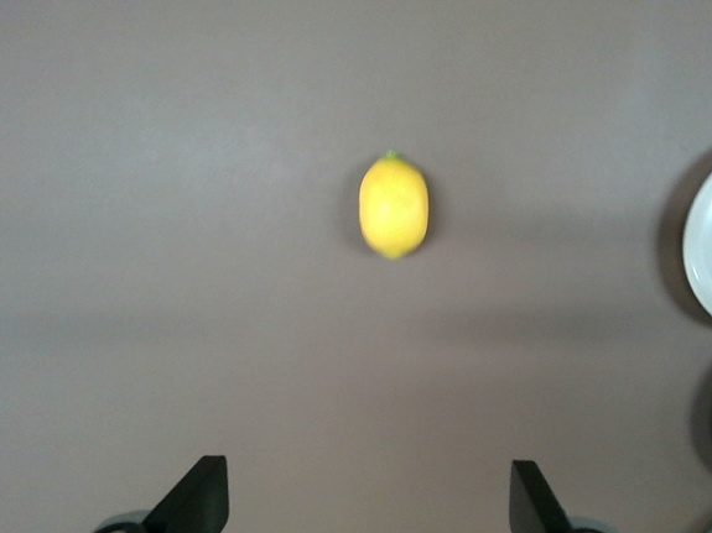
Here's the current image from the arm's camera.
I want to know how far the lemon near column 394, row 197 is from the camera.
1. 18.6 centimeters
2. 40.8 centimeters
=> 2.
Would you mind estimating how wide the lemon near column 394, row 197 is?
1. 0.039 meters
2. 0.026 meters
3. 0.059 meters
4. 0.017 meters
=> 3.
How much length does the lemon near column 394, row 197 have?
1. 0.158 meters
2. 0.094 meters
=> 2.
